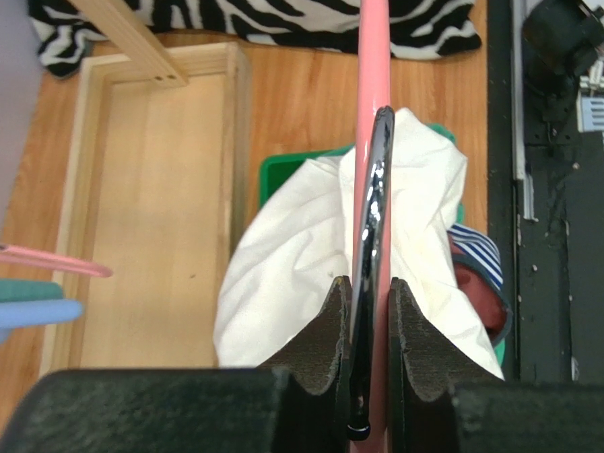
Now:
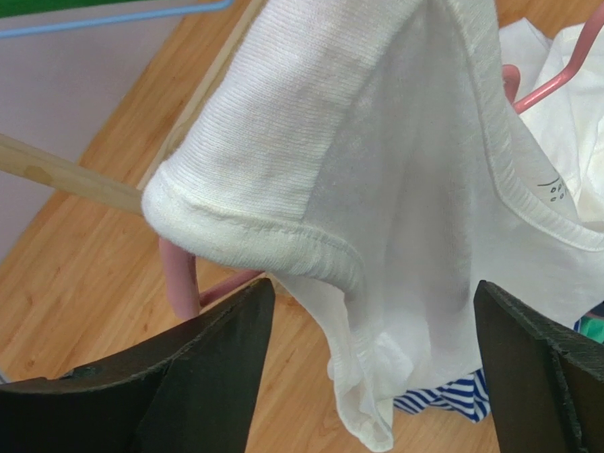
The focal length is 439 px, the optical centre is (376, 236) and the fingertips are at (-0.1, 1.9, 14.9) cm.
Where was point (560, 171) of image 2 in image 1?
[397, 275]
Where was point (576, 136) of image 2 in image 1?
[394, 247]
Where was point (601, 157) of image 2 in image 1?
[420, 246]
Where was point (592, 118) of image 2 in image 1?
[398, 226]
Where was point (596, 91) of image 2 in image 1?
[391, 198]
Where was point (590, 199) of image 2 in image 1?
[429, 284]
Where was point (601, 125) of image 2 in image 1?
[407, 227]
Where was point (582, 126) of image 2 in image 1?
[395, 236]
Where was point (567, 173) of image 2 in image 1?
[403, 274]
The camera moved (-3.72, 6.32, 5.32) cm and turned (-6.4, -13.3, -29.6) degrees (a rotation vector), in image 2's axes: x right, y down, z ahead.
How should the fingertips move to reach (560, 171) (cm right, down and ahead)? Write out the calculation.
Match in image 1: (397, 275)
Lens distortion: small
With the camera's turn undone = (397, 275) rotated by (6.4, 13.3, 29.6) degrees = (487, 260)
Disparity in y = 260 - 171 = 89 px
Pixels from centre = 260 - 236 = 24 px
Depth = (focal length × move down - pixels from centre × move ahead) / disparity = (439 × 6.32 - 24 × 5.32) / 89 = (2774.48 - 127.68) / 89 = 2646.8 / 89 = 29.7 cm
Right of the camera = (x - centre x) × depth / focal length = (560 - 376) × 29.7 / 439 = 12.4 cm
Down from the camera = (y - centre y) × depth / focal length = (171 - 236) × 29.7 / 439 = -4.4 cm
From the fingertips = (right, down, depth) - fingertips = (12.4, -4.4, 29.7) - (-0.1, 1.9, 14.9) = (12.5, -6.3, 14.8) cm
Between the fingers? no
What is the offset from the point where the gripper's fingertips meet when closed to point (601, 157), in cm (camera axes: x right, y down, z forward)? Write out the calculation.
Match in image 1: (420, 246)
Lens distortion: small
With the camera's turn undone = (420, 246) rotated by (6.4, 13.3, 29.6) degrees = (524, 246)
Disparity in y = 246 - 157 = 89 px
Pixels from centre = 246 - 236 = 10 px
Depth = (focal length × move down - pixels from centre × move ahead) / disparity = (439 × 6.32 - 10 × 5.32) / 89 = (2774.48 - 53.2) / 89 = 2721.28 / 89 = 30.6 cm
Right of the camera = (x - centre x) × depth / focal length = (601 - 376) × 30.6 / 439 = 15.7 cm
Down from the camera = (y - centre y) × depth / focal length = (157 - 236) × 30.6 / 439 = -5.5 cm
From the fingertips = (right, down, depth) - fingertips = (15.7, -5.5, 30.6) - (-0.1, 1.9, 14.9) = (15.8, -7.4, 15.7) cm
Between the fingers? no
